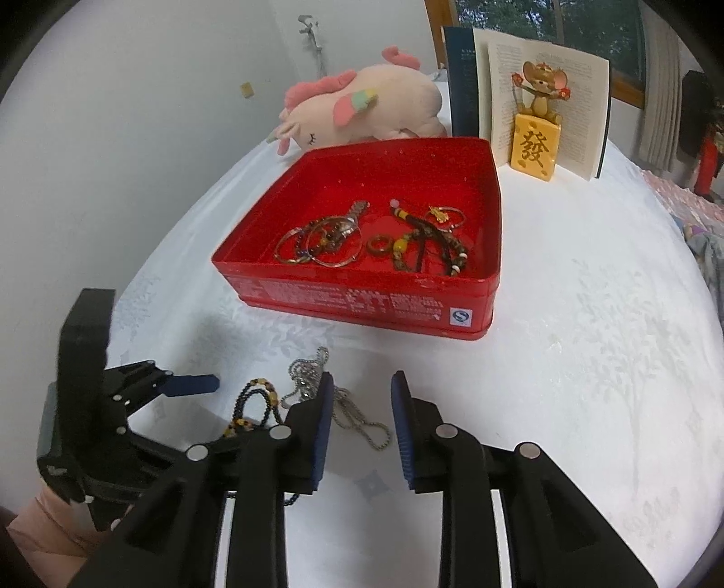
[request] Please report the distance between the lens and pixel (575,185). Measure in centimetres. Just the number.
[reply] 28.3
[request] Is pixel (457,111) in front of pixel (265,471), as seen from the camera?
[reply] no
[request] Determine whether pixel (353,410) is located at a distance greater than 40 centimetres from the camera.
[reply] no
[request] What is the depth value of pixel (521,372)? Measure in centimetres. Just the number.
[reply] 17.2
